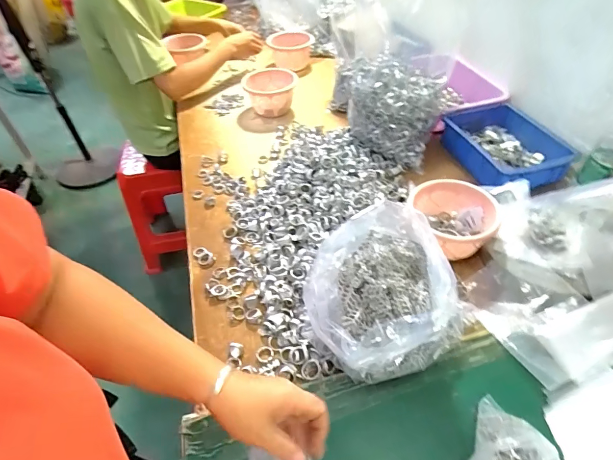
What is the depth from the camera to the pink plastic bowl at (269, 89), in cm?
105.4
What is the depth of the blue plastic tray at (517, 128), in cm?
82.6
